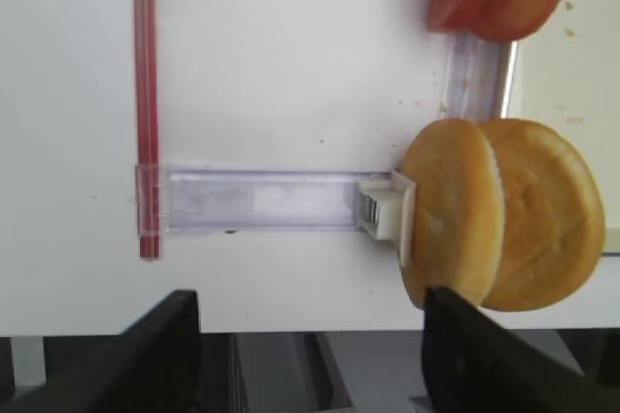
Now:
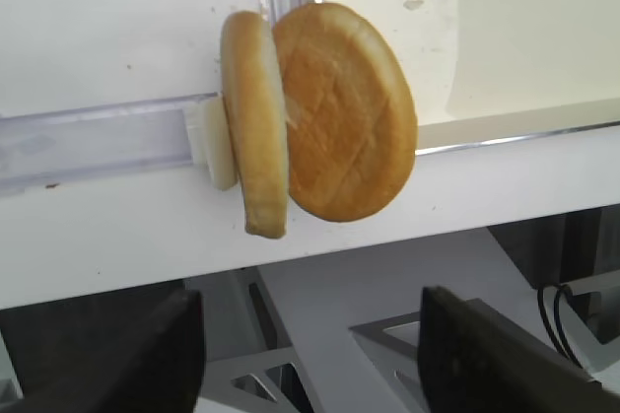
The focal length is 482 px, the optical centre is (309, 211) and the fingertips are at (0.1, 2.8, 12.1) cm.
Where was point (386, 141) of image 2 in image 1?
[575, 251]
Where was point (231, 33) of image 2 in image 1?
[448, 136]
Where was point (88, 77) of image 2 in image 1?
[286, 145]
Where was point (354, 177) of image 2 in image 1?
[526, 275]
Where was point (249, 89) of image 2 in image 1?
[481, 193]
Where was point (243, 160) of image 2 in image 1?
[462, 251]
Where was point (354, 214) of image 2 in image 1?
[517, 306]
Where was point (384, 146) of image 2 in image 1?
[571, 255]
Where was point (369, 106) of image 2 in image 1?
[560, 217]
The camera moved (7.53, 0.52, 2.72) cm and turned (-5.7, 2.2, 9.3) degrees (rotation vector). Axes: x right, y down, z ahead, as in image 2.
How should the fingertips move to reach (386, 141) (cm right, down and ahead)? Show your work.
Match in image 1: (575, 251)
Lens distortion: small
Corrected for the turn = (575, 251) rotated by (5.7, -2.2, -9.3) degrees = (551, 162)
Disparity in x = 551 - 386 = 165 px
Pixels from centre = 551 - 309 = 242 px
Depth = (focal length · move right - pixels from centre · move ahead) / disparity = (482 · 7.53 - 242 · 2.72) / 165 = (3629.46 - 658.24) / 165 = 2971.22 / 165 = 18.0 cm
Right of the camera = (x - centre x) · depth / focal length = (386 - 309) · 18.0 / 482 = 2.9 cm
Down from the camera = (y - centre y) · depth / focal length = (141 - 211) · 18.0 / 482 = -2.6 cm
Offset = (right, down, depth) - fingertips = (2.9, -2.6, 18.0) - (0.1, 2.8, 12.1) = (2.8, -5.4, 5.9) cm
Between the fingers? no
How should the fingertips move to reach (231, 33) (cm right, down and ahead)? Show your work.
Match in image 1: (448, 136)
Lens distortion: small
Corrected for the turn = (448, 136) rotated by (5.7, -2.2, -9.3) degrees = (413, 67)
Disparity in x = 413 - 231 = 182 px
Pixels from centre = 413 - 309 = 104 px
Depth = (focal length · move right - pixels from centre · move ahead) / disparity = (482 · 7.53 - 104 · 2.72) / 182 = (3629.46 - 282.88) / 182 = 3346.58 / 182 = 18.4 cm
Right of the camera = (x - centre x) · depth / focal length = (231 - 309) · 18.4 / 482 = -3.0 cm
Down from the camera = (y - centre y) · depth / focal length = (33 - 211) · 18.4 / 482 = -6.8 cm
Offset = (right, down, depth) - fingertips = (-3.0, -6.8, 18.4) - (0.1, 2.8, 12.1) = (-3.1, -9.6, 6.3) cm
Between the fingers? no
